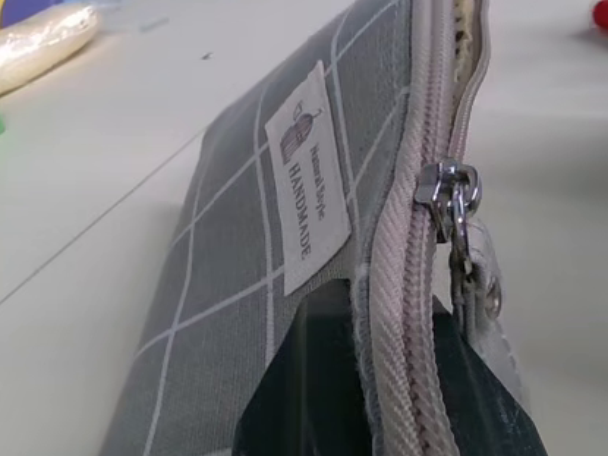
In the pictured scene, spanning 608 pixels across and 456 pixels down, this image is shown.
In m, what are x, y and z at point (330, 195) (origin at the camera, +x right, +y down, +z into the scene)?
(0.005, -0.007, 0.122)

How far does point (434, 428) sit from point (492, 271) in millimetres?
31

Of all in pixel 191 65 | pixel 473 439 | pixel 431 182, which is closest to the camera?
pixel 473 439

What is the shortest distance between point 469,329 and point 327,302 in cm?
2.2

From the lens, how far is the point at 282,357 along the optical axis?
72 millimetres

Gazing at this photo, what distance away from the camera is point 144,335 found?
18.1 cm

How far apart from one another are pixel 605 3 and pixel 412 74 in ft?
0.917

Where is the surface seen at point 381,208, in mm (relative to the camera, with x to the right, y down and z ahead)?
(11, -3, 85)

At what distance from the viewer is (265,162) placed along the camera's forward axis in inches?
6.25

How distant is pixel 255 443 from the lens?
6.5 cm

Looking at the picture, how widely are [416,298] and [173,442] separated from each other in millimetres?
82

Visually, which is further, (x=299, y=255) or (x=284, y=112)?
(x=284, y=112)

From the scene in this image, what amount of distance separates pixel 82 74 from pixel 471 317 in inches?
17.55

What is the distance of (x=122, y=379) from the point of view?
0.564 feet

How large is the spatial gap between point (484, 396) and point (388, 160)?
44 millimetres

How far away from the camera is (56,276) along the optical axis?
0.232 m

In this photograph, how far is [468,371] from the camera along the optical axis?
0.066 m

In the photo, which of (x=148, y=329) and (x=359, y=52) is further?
(x=148, y=329)

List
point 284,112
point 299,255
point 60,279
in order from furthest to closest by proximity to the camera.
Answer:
point 60,279, point 284,112, point 299,255

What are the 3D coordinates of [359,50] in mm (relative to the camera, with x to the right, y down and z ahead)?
(13, -41, 136)

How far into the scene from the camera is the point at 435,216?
0.081 meters

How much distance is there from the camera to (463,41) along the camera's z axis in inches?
4.54
